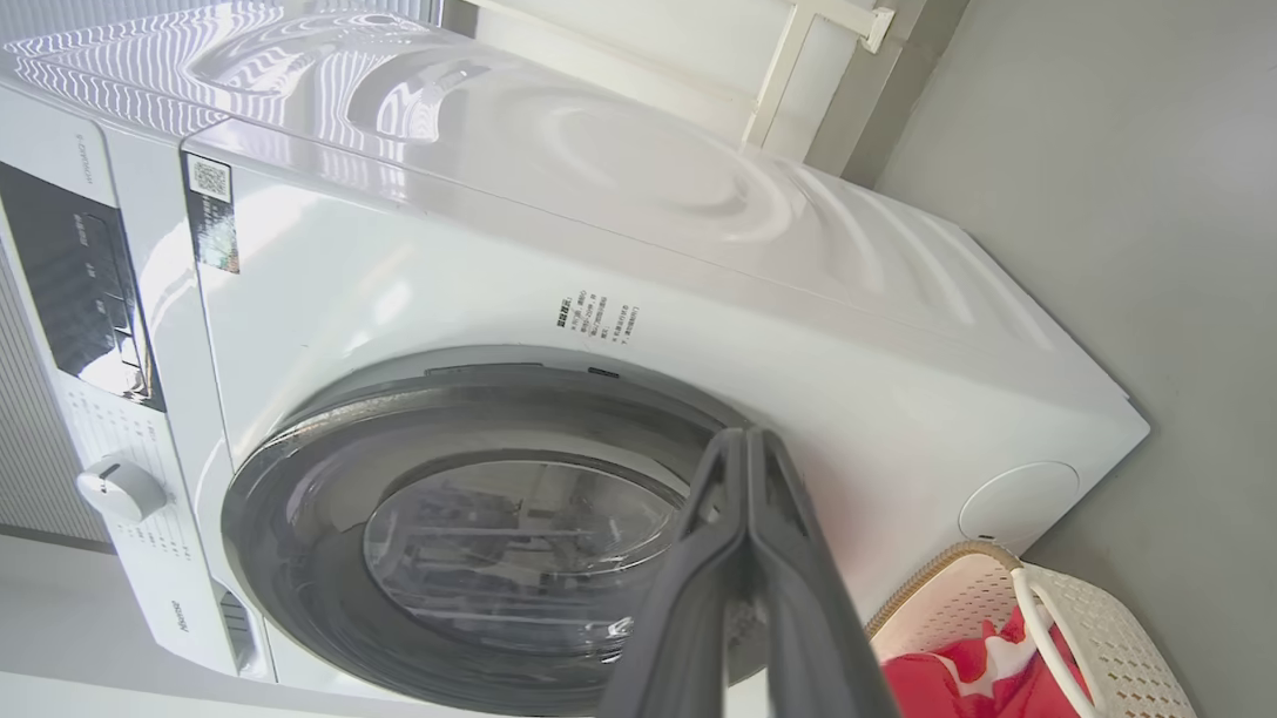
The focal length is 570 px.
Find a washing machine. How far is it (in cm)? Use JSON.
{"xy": [423, 288], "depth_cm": 35.4}
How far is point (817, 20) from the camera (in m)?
1.126
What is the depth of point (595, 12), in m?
1.104
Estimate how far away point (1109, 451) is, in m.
0.466
